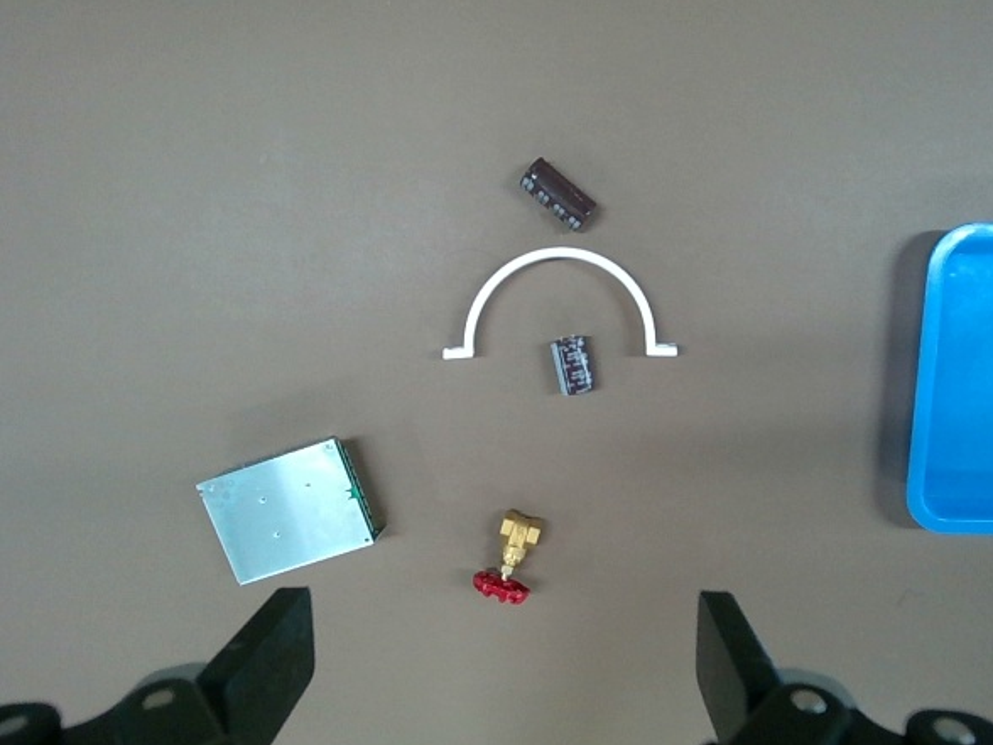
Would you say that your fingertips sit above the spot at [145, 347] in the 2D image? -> No
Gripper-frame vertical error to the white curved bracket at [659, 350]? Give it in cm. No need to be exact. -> Up 5 cm
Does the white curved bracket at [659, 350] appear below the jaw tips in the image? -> No
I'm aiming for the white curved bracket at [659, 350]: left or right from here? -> Right
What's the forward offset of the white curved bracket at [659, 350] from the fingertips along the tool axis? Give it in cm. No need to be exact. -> ~39 cm
